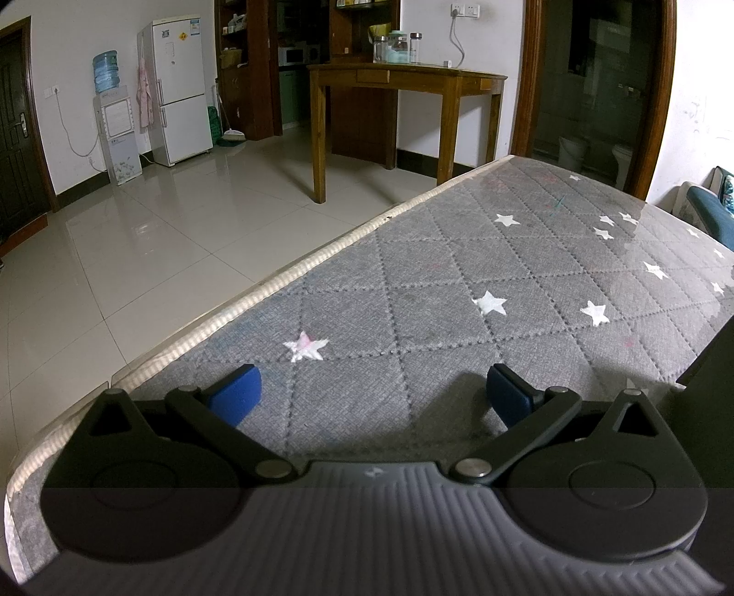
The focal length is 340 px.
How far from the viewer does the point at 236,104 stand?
3.058 meters

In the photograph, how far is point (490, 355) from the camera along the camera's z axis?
0.167 meters

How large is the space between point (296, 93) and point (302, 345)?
403.9 cm

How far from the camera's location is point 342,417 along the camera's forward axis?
13.9 cm

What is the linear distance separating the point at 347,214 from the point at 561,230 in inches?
61.67

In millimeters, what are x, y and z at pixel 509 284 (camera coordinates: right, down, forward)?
(89, -2, 214)

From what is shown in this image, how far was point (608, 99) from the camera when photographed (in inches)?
103.83

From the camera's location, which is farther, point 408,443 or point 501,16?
point 501,16

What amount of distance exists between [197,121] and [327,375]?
336.2 cm

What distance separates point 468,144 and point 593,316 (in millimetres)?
2011

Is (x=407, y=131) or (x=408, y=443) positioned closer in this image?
(x=408, y=443)

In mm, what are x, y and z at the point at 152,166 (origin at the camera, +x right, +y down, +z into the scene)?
(-2192, -1200, 2740)

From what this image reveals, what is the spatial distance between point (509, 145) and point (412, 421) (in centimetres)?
203.1

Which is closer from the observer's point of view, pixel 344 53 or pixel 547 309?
pixel 547 309

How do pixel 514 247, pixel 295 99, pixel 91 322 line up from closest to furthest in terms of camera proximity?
pixel 514 247 < pixel 91 322 < pixel 295 99

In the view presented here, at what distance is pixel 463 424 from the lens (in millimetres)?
136

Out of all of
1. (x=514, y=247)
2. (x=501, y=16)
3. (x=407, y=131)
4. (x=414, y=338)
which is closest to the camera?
(x=414, y=338)

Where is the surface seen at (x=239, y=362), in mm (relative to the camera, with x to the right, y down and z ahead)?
(-68, 38, 162)

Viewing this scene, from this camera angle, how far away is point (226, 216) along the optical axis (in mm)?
1775

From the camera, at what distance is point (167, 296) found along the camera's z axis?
1.224m

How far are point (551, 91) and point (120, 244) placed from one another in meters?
4.164

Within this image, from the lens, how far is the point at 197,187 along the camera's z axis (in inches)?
85.13

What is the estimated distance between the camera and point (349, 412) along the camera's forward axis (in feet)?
0.465
